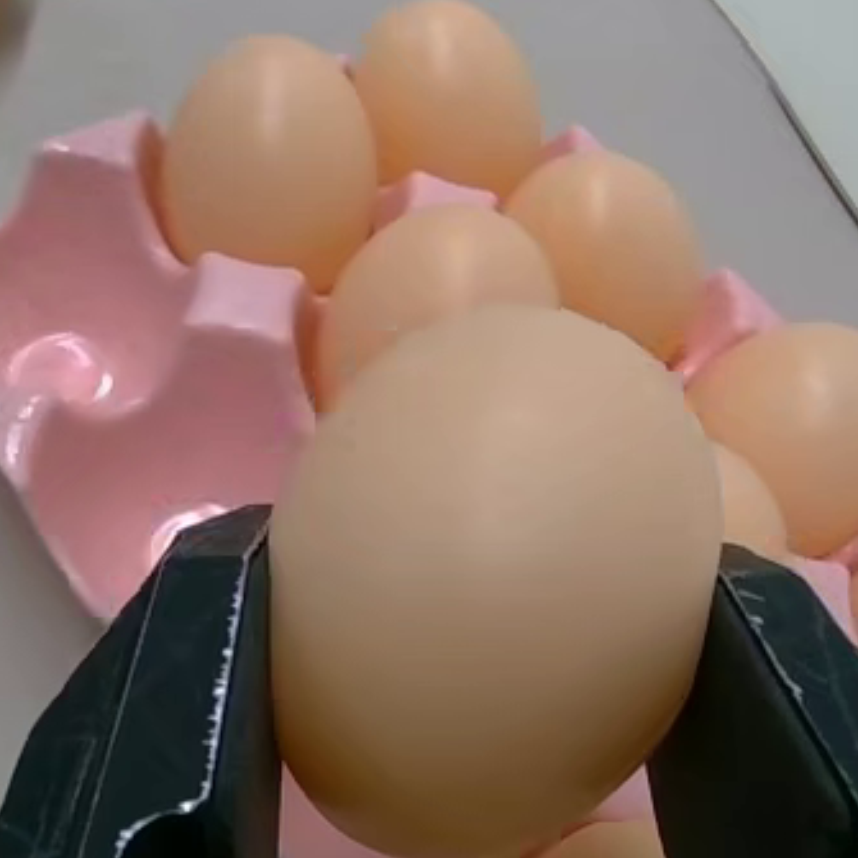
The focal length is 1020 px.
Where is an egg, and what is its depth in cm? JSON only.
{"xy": [493, 574], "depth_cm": 7.3}
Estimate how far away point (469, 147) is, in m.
0.196
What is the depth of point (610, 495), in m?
0.075
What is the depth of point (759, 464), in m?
0.171
